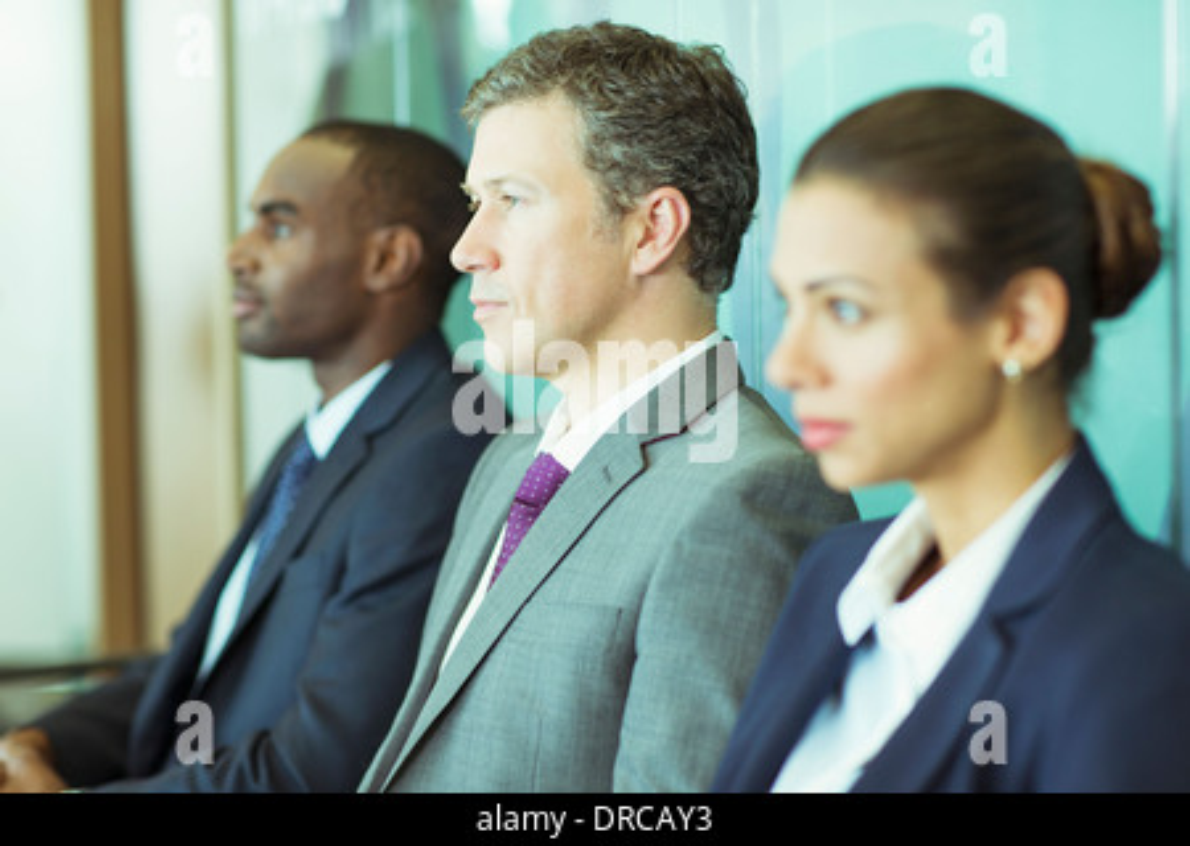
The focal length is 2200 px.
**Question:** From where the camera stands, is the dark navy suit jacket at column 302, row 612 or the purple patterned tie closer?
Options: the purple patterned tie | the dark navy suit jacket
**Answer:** the purple patterned tie

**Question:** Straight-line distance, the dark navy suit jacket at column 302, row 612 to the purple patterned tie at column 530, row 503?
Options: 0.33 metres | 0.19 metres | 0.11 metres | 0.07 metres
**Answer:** 0.33 metres

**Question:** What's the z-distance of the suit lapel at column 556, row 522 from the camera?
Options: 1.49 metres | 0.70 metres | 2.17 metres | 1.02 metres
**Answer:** 1.49 metres

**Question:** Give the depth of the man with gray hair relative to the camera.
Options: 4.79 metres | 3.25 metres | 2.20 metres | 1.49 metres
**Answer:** 1.49 metres

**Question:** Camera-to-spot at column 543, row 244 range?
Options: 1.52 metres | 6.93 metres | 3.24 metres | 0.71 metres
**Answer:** 1.52 metres

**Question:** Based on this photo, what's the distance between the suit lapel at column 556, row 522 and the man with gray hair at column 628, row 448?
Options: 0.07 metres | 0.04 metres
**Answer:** 0.07 metres

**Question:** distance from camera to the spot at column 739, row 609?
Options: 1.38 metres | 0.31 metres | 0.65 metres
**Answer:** 1.38 metres

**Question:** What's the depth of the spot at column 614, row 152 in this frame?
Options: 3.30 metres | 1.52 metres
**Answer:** 1.52 metres

